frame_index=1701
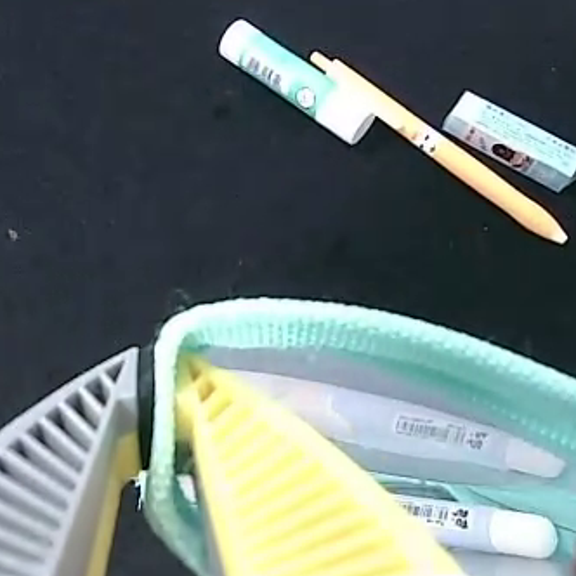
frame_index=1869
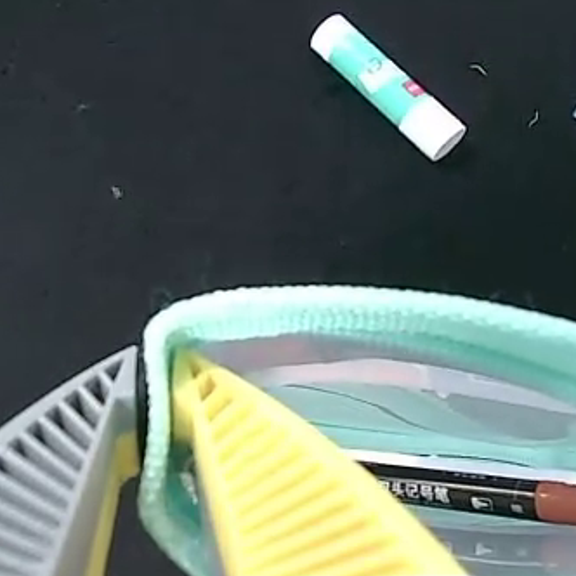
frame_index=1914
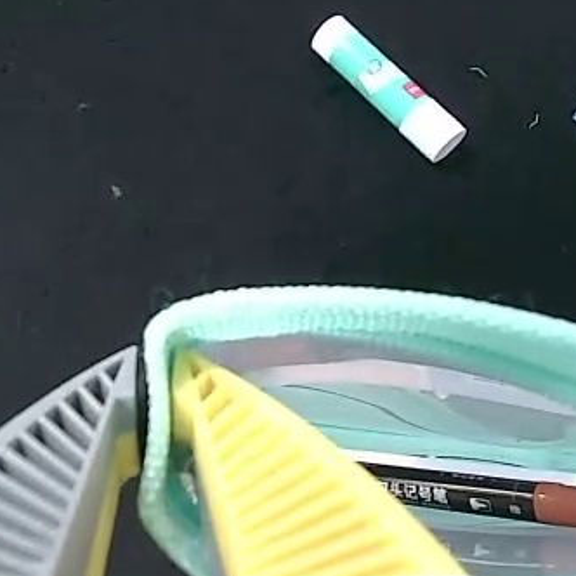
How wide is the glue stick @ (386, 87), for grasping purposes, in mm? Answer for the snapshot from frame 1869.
About 17 millimeters.
